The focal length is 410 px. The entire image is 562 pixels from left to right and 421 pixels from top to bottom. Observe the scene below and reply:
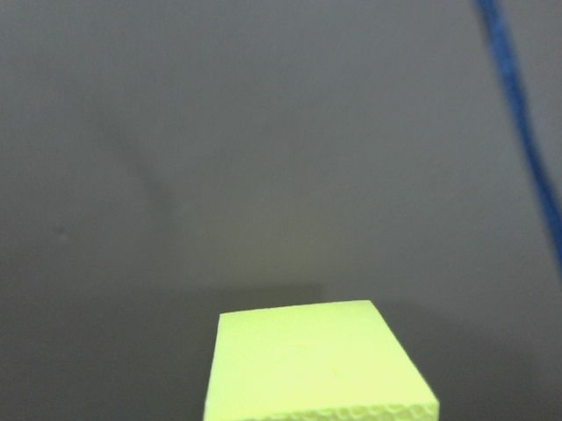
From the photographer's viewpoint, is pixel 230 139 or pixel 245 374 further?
pixel 230 139

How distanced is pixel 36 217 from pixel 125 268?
0.129ft

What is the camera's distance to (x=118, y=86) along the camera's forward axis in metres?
0.154

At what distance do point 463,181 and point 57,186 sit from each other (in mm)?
165

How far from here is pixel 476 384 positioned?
19.2 cm

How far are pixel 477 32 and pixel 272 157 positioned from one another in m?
0.097

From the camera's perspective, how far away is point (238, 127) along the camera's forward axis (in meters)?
0.162

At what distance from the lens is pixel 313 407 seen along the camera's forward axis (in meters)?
0.100

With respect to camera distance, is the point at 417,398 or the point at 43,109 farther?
the point at 43,109

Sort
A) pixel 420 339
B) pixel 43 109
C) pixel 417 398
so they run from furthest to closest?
pixel 420 339, pixel 43 109, pixel 417 398

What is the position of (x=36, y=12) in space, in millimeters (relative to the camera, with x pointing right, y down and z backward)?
(-89, -73, -147)

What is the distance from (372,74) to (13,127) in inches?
5.50

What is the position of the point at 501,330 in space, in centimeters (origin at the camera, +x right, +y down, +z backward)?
(10.2, 5.4, -18.8)

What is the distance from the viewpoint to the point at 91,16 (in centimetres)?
14.9

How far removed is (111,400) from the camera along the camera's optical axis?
176 mm

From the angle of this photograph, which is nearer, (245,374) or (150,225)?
(245,374)

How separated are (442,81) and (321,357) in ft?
0.392

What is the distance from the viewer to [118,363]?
0.568 ft

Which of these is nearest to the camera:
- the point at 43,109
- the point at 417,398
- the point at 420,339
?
the point at 417,398

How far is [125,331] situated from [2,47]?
11.8cm

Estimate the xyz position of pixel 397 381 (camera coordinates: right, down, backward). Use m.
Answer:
(0.031, 0.045, -0.108)

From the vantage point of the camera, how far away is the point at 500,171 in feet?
0.576

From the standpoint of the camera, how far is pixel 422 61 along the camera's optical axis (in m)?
0.165
